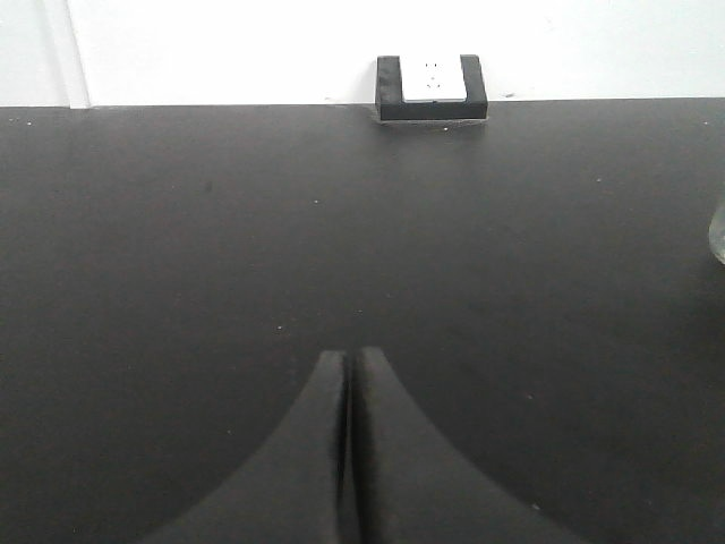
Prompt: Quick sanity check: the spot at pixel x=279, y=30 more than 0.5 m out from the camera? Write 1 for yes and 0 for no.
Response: 1

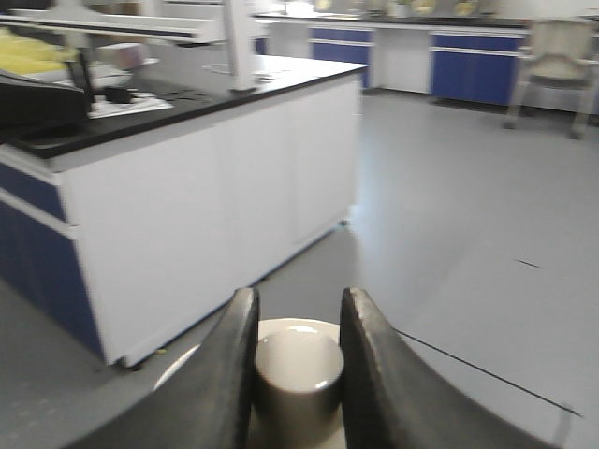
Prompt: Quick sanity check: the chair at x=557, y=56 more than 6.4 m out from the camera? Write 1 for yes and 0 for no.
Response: 0

